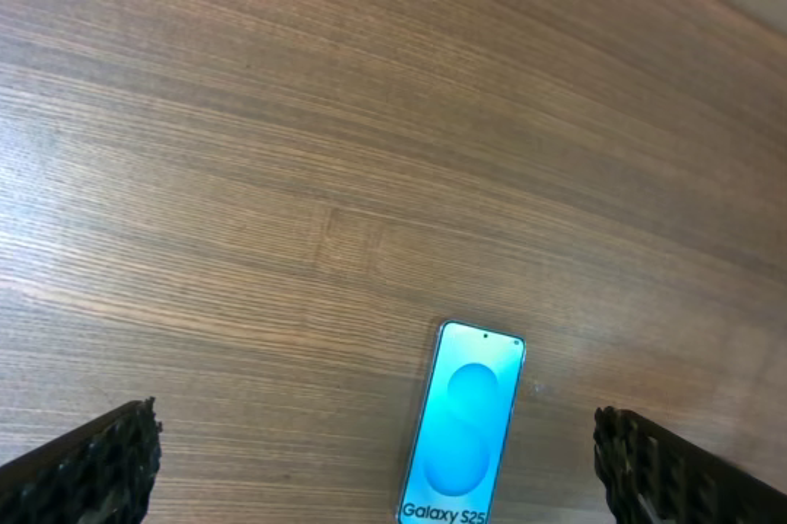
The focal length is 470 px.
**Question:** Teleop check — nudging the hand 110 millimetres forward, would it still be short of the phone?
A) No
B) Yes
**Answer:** B) Yes

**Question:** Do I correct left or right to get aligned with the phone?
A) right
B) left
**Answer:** A) right

